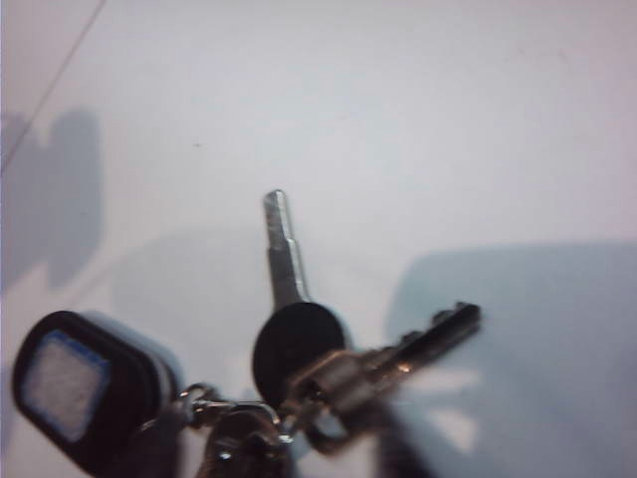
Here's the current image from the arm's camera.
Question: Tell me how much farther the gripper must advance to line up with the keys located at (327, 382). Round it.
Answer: 1 cm

